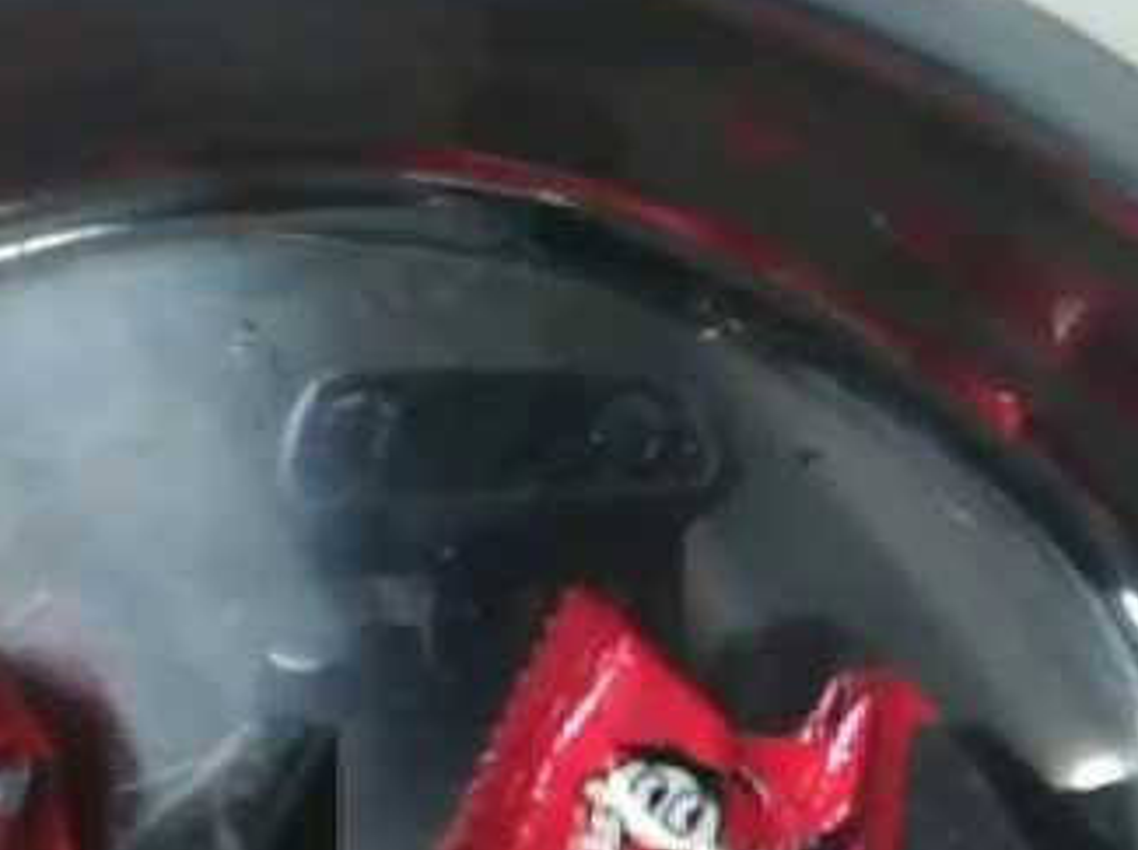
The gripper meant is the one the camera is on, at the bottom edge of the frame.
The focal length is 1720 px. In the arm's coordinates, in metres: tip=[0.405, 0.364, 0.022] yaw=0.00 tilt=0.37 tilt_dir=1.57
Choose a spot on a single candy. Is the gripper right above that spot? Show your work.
Single candy: pixel (656, 827)
Where the gripper would land: (622, 775)
Error right in the image: about 0.002 m
Error up in the image: about -0.004 m
Image right, in the arm's axes = (cos(yaw), sin(yaw)) = (cos(0.00), sin(0.00)) = (1.000, 0.000)
Image up, in the arm's axes = (-sin(yaw), cos(yaw)) = (0.000, 1.000)
Move = error right * image right + error up * image up = 0.002 * (1.000, 0.000) + (-0.004) * (0.000, 1.000) = (0.002, -0.004) m
Target = tip + move = (0.405, 0.364) + (0.002, -0.004) = (0.407, 0.360) m
Distance to move = sqrt(0.002^2 + (-0.004)^2) = 0.004 m
Lined up (within 0.02 m)? 0.004 < 0.02, so yes
